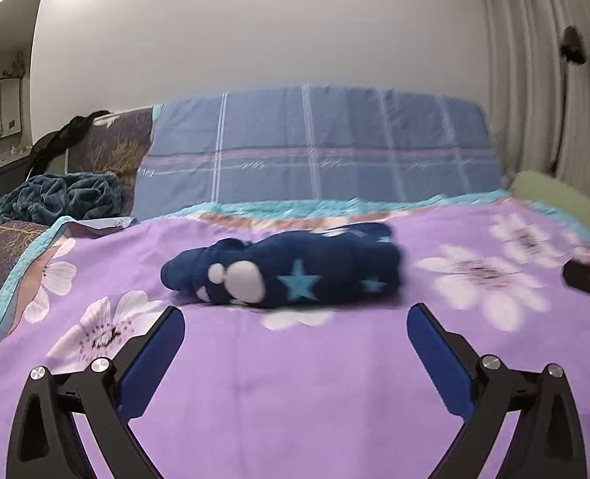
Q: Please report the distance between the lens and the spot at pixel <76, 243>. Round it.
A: 44 centimeters
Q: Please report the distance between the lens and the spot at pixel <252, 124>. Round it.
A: 87 centimeters
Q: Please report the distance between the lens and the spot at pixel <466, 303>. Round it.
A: 30 centimeters
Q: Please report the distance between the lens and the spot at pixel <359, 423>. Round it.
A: 19 centimeters
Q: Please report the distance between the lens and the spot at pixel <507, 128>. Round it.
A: 107 centimeters
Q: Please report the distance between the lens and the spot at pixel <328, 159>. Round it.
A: 86 centimeters
